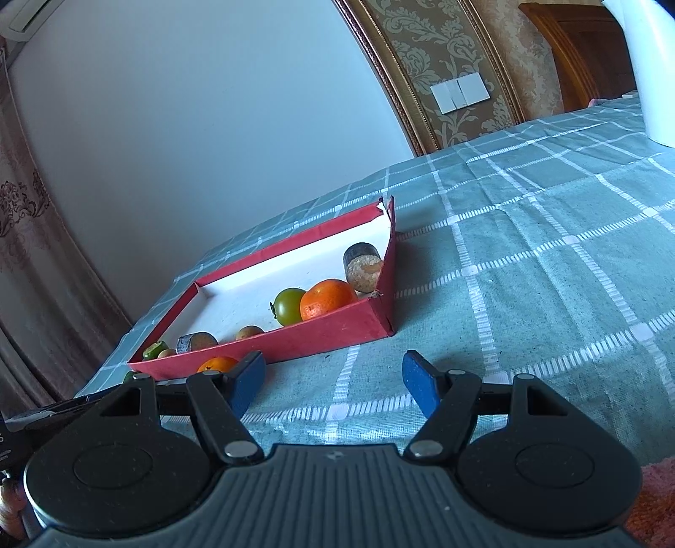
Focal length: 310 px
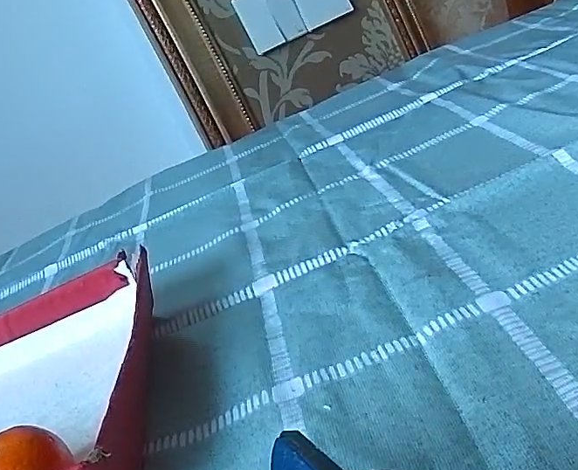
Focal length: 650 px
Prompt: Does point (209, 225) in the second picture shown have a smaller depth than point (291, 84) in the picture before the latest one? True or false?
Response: True

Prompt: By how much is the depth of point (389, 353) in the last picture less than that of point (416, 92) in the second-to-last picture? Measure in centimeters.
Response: 49.0 centimetres

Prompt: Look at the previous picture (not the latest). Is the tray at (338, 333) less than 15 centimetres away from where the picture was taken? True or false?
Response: False

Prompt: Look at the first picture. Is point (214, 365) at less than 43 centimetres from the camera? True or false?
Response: True

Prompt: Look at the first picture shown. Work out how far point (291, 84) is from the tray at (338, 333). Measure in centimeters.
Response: 83.9 centimetres

